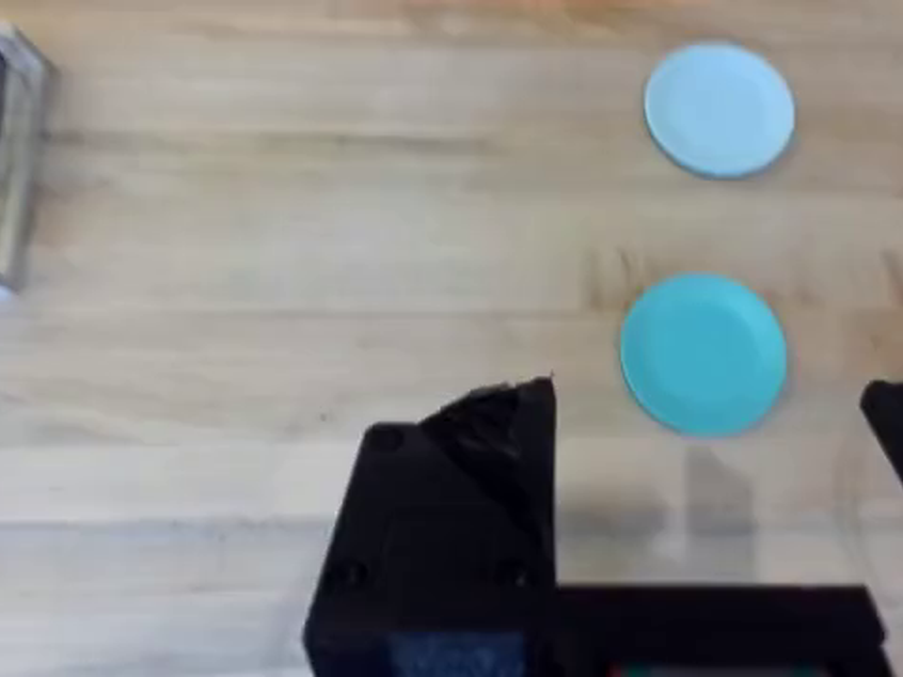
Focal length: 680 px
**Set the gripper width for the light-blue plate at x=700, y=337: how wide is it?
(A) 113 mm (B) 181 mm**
(A)

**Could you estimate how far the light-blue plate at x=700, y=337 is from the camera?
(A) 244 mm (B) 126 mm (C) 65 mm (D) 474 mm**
(D)

